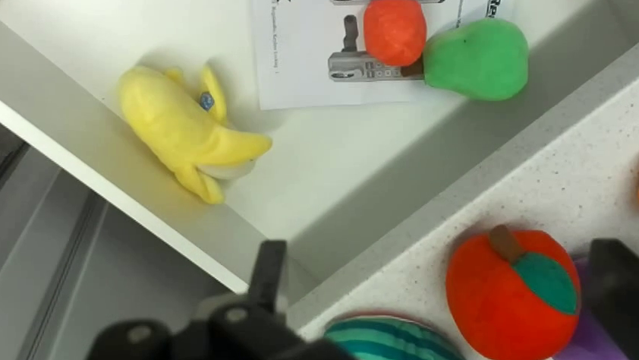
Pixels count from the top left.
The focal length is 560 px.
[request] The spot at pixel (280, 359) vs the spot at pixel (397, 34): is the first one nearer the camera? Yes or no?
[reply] yes
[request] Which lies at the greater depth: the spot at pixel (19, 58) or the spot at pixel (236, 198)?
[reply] the spot at pixel (236, 198)
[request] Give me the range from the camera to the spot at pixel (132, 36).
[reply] roughly 43.9 cm
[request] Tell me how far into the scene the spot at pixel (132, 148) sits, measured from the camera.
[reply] roughly 45.2 cm
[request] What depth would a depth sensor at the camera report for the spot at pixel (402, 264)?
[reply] roughly 37.6 cm
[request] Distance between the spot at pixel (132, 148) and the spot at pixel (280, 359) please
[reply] roughly 39.1 cm
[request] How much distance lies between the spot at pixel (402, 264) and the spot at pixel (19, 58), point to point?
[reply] roughly 31.4 cm
